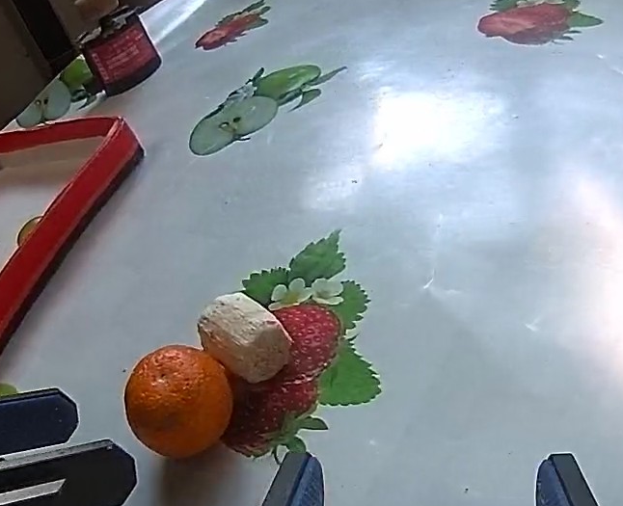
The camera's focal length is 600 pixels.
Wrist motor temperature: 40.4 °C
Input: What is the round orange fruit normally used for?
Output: Eating or making juice
Input: i need the depth for the chunk at (245, 335)
Use a full sentence.
Output: The depth of the chunk at (245, 335) is 193 mm.
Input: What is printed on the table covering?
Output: It has pictures of strawberries and cut green apples with leaves on a pale background.
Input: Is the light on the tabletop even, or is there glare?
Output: There is bright glare
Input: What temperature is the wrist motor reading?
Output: 40.4 °C
